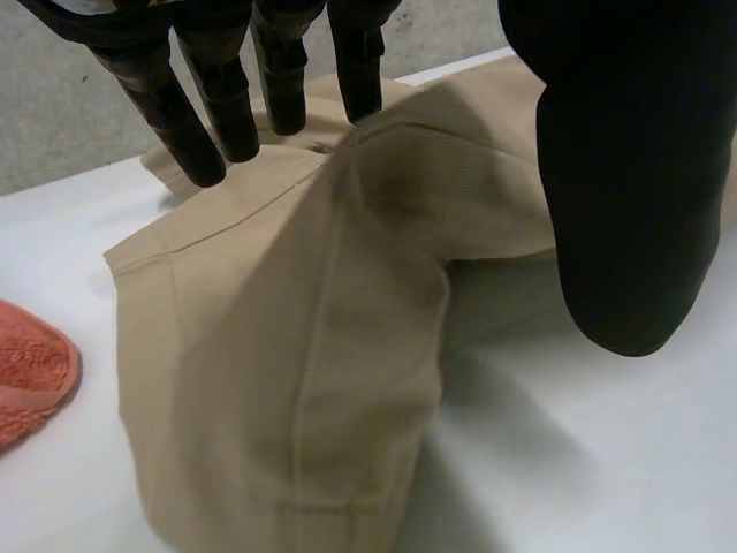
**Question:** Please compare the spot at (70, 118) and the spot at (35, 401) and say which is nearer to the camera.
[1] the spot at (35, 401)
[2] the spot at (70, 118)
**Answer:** [1] the spot at (35, 401)

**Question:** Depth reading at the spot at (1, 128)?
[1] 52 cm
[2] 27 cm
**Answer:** [1] 52 cm

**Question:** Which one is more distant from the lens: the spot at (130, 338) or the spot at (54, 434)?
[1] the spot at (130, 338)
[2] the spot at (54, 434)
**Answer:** [1] the spot at (130, 338)

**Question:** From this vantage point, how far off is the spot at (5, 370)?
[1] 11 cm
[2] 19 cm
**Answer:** [2] 19 cm

